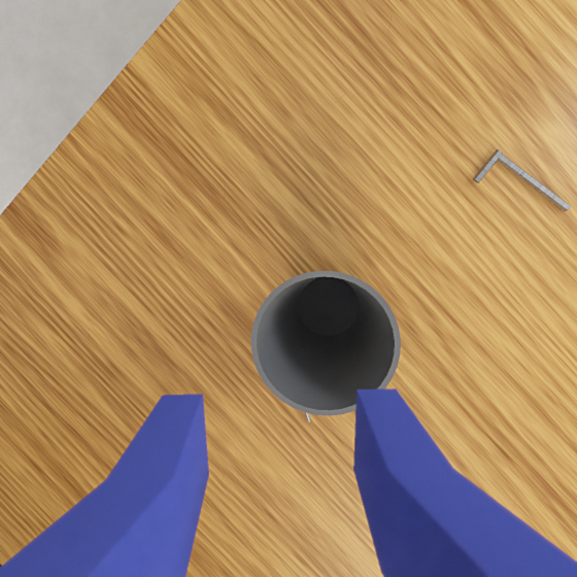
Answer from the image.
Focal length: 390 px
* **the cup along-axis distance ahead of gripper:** 192 mm
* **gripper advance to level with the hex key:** 201 mm
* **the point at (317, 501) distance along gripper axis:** 193 mm
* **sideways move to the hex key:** right 173 mm
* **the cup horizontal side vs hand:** right
